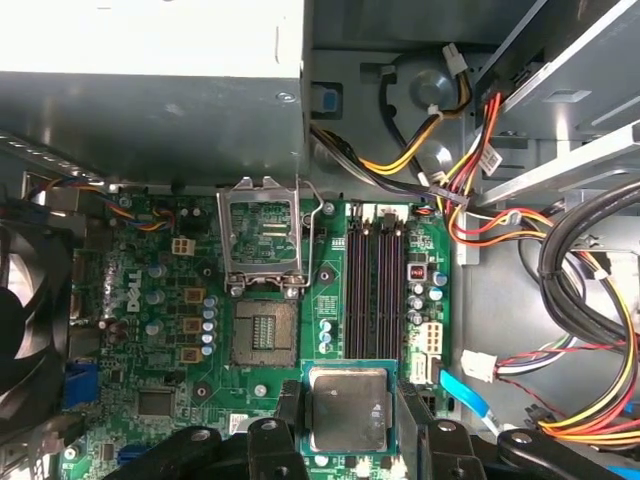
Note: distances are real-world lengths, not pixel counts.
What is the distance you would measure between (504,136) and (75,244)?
27.5 cm

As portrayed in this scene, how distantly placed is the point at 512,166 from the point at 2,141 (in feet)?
0.95

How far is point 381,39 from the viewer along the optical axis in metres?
0.26

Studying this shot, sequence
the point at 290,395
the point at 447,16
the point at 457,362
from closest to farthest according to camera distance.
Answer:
1. the point at 290,395
2. the point at 447,16
3. the point at 457,362

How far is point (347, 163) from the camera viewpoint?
0.25 m

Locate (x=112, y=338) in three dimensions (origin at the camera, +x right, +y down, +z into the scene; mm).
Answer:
(-126, 56, 238)

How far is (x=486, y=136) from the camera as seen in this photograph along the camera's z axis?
216mm

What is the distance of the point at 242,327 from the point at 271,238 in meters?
0.06

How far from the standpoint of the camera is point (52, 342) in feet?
0.64

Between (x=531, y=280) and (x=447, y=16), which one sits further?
(x=531, y=280)

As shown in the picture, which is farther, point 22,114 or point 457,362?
point 457,362

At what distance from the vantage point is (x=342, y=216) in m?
0.26

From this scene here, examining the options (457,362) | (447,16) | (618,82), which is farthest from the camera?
(457,362)

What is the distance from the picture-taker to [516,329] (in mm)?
268

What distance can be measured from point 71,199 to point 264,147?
0.416 feet

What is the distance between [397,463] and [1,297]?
0.746 ft

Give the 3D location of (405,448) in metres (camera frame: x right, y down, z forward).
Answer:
(0.028, 0.067, 0.130)

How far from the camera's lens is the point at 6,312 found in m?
0.16

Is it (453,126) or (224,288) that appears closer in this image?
(224,288)

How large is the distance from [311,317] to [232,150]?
0.12 metres

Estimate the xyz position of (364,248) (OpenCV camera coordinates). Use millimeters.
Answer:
(28, 2, 250)

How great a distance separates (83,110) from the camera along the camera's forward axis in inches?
5.75

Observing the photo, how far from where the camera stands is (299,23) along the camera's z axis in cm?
11.7
